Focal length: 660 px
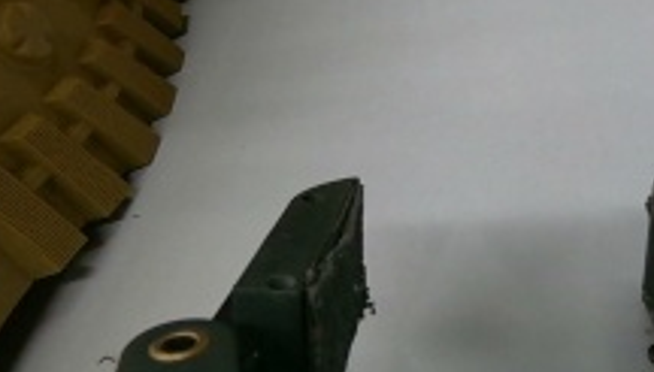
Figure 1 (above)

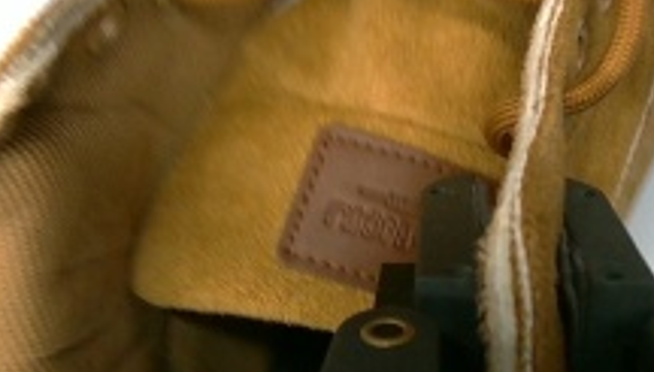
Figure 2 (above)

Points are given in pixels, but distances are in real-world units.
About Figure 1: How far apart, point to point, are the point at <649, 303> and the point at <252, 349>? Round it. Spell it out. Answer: six centimetres
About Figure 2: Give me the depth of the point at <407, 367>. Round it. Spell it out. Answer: seven centimetres
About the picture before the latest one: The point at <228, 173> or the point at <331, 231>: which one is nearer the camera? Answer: the point at <331, 231>
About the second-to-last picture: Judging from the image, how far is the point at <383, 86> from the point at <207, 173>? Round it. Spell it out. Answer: five centimetres
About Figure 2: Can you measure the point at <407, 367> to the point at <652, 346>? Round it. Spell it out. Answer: three centimetres
